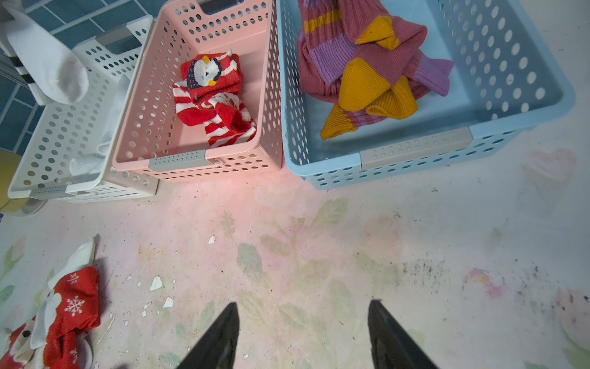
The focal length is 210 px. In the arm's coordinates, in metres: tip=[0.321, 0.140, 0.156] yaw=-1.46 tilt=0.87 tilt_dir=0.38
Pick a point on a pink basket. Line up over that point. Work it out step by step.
Pink basket: pixel (163, 148)
Spot straight below the gripper: (338, 289)
Error right in the image: about -0.262 m
Error up in the image: about 0.189 m
Image right, in the arm's axes = (cos(yaw), sin(yaw)) = (cos(-1.46), sin(-1.46)) = (0.111, -0.994)
Image up, in the arm's axes = (-sin(yaw), cos(yaw)) = (0.994, 0.111)
Move = error right * image right + error up * image up = -0.262 * (0.111, -0.994) + 0.189 * (0.994, 0.111) = (0.159, 0.281) m
Target = tip + move = (0.321, 0.140) + (0.159, 0.281) = (0.480, 0.421) m
Length of the move = sqrt(0.159^2 + 0.281^2) = 0.323 m
Lined up before the move (within 0.02 m)? 0.323 >= 0.02, so no
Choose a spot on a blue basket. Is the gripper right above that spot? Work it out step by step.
Blue basket: pixel (511, 87)
Spot straight below the gripper: (338, 289)
Error right in the image: about 0.172 m
Error up in the image: about 0.163 m
Image right, in the arm's axes = (cos(yaw), sin(yaw)) = (cos(-1.46), sin(-1.46)) = (0.111, -0.994)
Image up, in the arm's axes = (-sin(yaw), cos(yaw)) = (0.994, 0.111)
Move = error right * image right + error up * image up = 0.172 * (0.111, -0.994) + 0.163 * (0.994, 0.111) = (0.181, -0.153) m
Target = tip + move = (0.321, 0.140) + (0.181, -0.153) = (0.502, -0.013) m
Length of the move = sqrt(0.181^2 + (-0.153)^2) = 0.237 m
Lined up (within 0.02 m)? 0.237 >= 0.02, so no
